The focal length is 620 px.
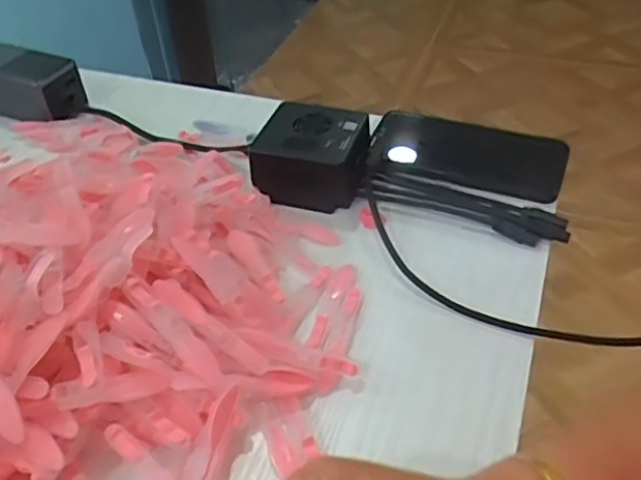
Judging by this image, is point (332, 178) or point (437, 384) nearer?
point (437, 384)

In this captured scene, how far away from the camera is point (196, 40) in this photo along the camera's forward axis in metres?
1.76

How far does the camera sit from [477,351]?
1.259 ft

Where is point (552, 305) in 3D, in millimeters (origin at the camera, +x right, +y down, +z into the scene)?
(521, 147, 1402)

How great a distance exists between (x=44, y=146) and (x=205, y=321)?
0.31 m

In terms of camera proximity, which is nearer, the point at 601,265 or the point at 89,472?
the point at 89,472

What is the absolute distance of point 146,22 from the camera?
1.55 m

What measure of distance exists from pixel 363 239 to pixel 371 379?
12.1cm

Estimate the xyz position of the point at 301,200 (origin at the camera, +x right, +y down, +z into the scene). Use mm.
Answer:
(-15, -31, 482)

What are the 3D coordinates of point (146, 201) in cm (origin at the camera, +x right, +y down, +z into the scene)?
(-11.2, -2.5, 40.0)

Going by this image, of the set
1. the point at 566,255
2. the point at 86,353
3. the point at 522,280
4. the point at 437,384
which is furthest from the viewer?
the point at 566,255

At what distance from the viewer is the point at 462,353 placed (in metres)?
0.38

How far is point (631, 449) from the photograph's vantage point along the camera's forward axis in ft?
0.87

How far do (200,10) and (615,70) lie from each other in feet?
5.07

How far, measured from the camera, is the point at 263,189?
19.20 inches

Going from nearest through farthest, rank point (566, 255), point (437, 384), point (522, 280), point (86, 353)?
point (86, 353) → point (437, 384) → point (522, 280) → point (566, 255)

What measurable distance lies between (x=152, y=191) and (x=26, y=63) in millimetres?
279

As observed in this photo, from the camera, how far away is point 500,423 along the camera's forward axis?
35.2cm

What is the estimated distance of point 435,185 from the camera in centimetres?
48.8

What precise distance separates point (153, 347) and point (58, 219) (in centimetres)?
9.6

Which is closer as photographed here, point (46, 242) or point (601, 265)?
point (46, 242)

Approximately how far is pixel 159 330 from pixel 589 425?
22.0 centimetres

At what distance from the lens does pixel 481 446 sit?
343 mm
